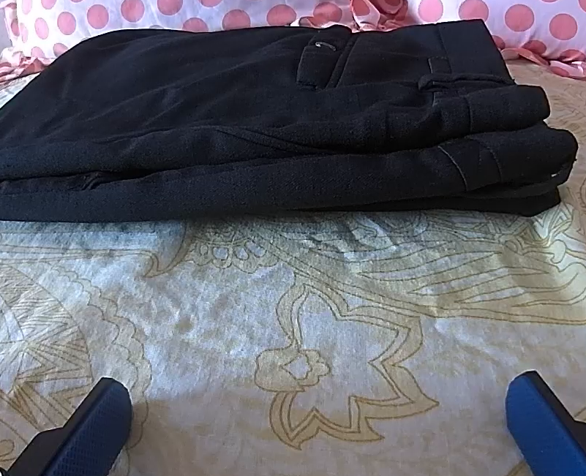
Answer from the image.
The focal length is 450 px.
The picture puts the spot at (506, 170) at a depth of 5.8 inches.
Between the spot at (78, 326) and the spot at (330, 159), the distance is 4.1 inches.
In this image, the depth of the spot at (78, 326) is roughly 5.4 inches.
